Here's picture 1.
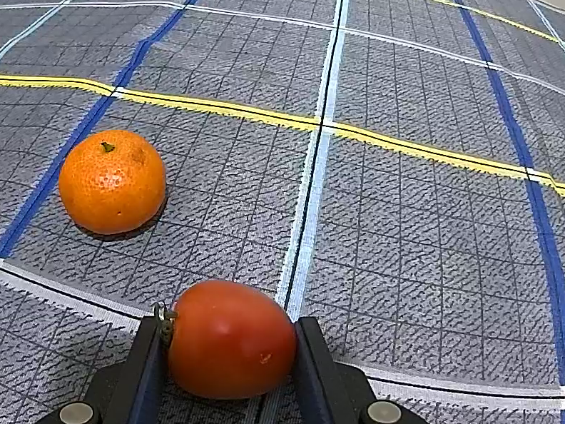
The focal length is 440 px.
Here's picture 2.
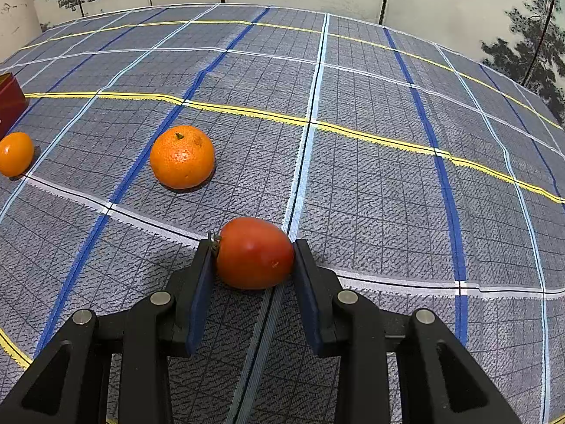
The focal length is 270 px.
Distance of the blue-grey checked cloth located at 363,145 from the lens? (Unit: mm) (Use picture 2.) Approximately 177mm
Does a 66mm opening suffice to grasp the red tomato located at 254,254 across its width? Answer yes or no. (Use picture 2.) Yes
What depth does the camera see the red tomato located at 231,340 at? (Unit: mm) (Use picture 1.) Approximately 100mm
